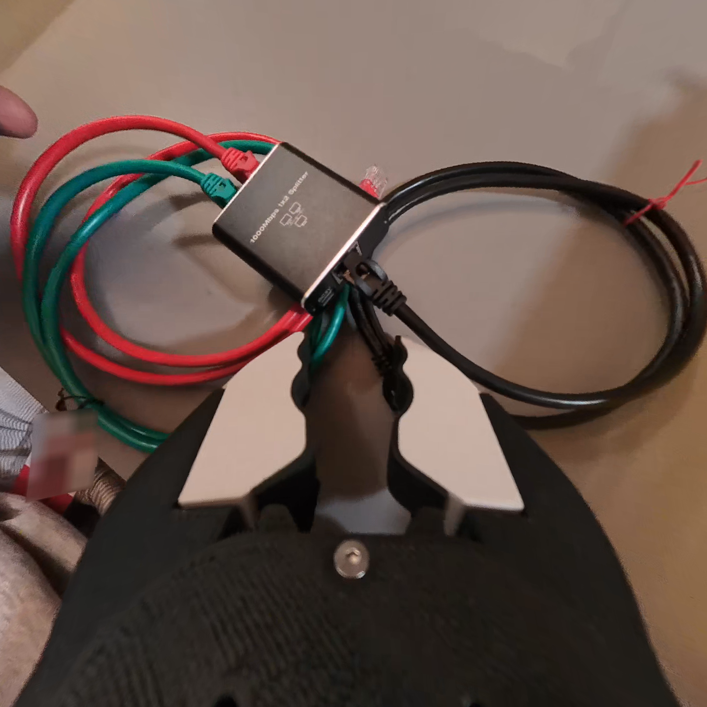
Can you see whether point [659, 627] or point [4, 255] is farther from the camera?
Point [4, 255].
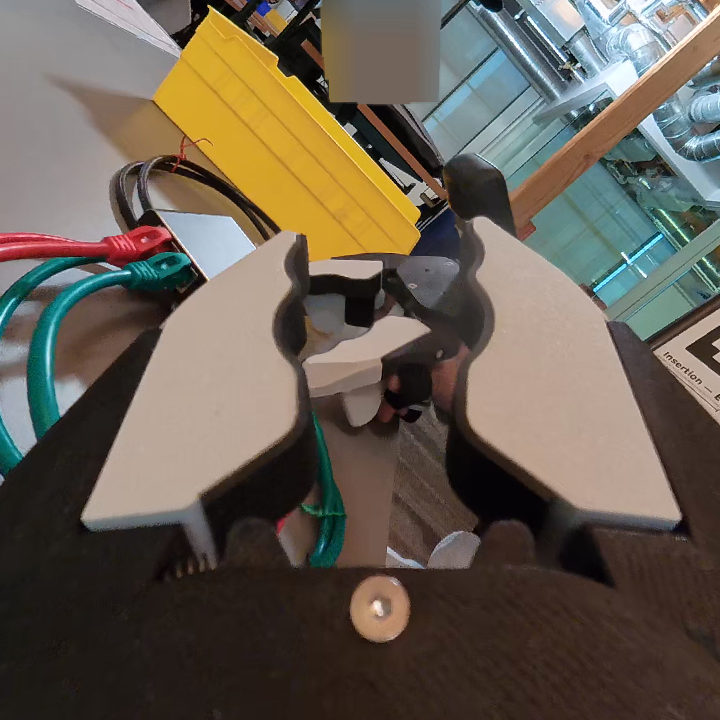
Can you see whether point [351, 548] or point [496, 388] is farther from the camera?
Point [351, 548].
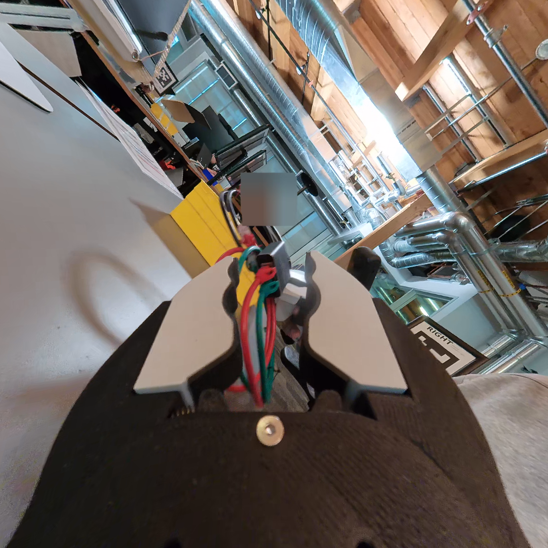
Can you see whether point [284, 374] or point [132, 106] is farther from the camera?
Point [284, 374].
